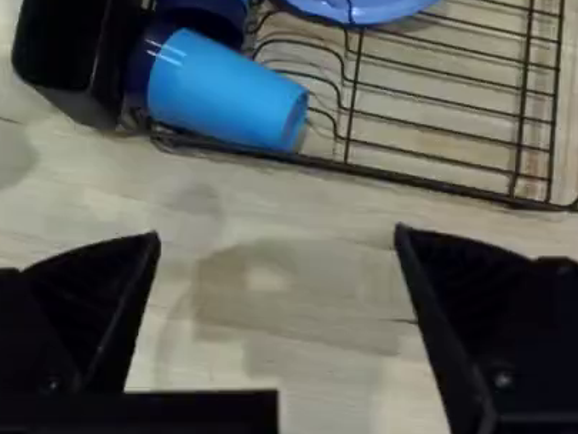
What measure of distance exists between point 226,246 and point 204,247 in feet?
0.060

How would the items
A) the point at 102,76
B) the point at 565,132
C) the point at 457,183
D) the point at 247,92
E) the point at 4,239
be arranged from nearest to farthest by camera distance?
the point at 102,76 → the point at 247,92 → the point at 4,239 → the point at 457,183 → the point at 565,132

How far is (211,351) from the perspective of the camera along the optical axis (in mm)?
441

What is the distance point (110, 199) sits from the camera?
0.443 meters

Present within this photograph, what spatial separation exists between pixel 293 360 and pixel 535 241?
0.804 feet

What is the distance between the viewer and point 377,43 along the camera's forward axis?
1.603 feet

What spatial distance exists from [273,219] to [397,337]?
149mm

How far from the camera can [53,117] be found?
44.4 cm

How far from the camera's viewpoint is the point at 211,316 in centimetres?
44.4

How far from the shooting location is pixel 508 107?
49.7cm

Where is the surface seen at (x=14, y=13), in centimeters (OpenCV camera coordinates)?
(-24.4, -18.2, 45.0)

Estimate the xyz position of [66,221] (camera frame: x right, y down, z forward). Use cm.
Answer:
(-18.9, 0.4, 43.7)

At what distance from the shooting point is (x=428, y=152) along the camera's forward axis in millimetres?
482

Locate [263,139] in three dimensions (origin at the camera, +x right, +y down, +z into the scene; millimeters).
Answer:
(-18, -55, 366)

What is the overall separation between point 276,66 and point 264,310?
0.719 ft

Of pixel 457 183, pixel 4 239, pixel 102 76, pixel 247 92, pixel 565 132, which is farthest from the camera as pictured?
pixel 565 132

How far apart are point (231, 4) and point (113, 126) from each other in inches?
5.24

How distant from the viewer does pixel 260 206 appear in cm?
45.8

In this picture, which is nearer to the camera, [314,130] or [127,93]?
[127,93]

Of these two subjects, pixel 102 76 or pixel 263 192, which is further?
pixel 263 192

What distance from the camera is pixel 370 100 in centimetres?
48.1

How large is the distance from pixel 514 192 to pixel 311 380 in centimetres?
25.0
